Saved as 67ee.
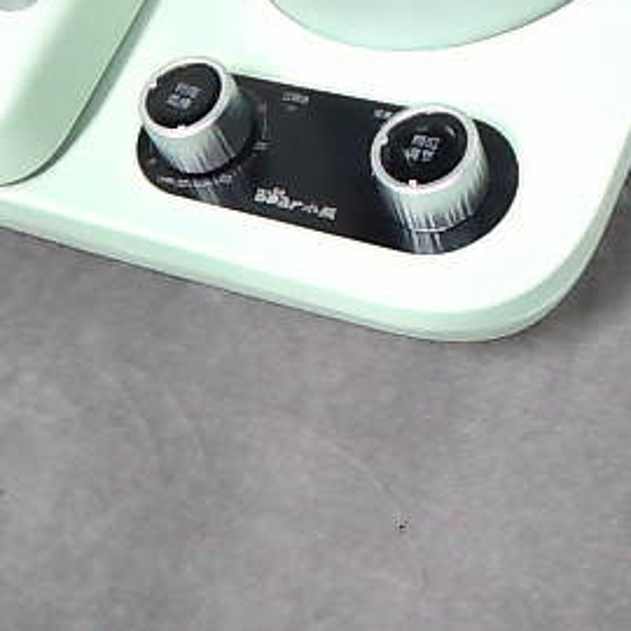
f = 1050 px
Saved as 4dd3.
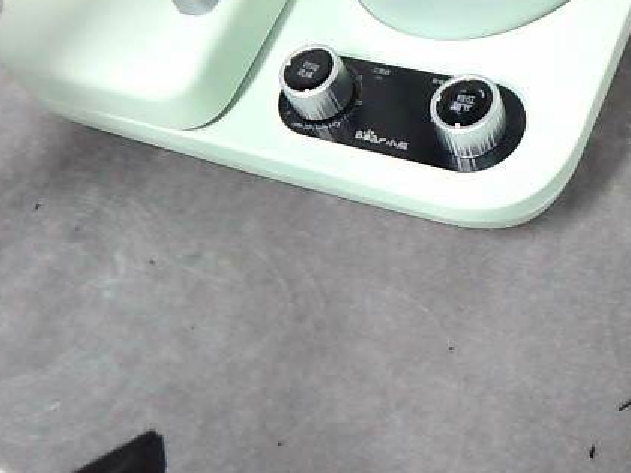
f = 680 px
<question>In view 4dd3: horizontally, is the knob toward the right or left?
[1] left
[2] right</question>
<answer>2</answer>
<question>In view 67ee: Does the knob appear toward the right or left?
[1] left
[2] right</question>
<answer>1</answer>
